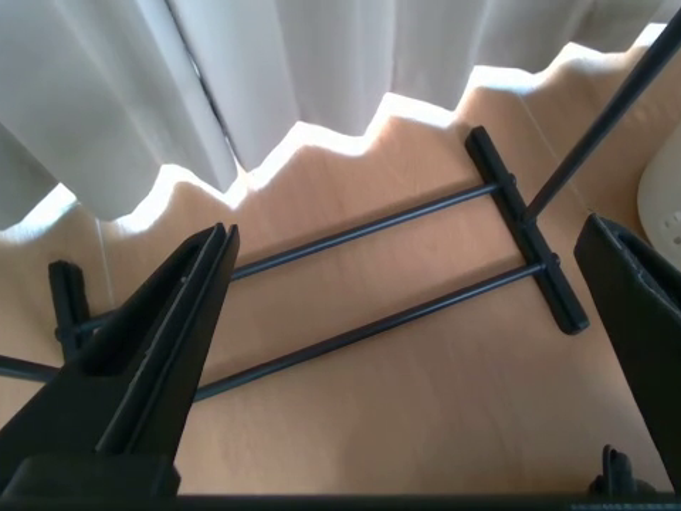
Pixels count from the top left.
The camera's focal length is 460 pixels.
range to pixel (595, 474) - 0.661 m
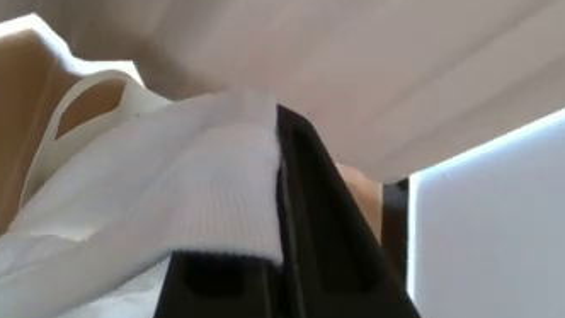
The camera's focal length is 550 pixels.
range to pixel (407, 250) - 1.280 m
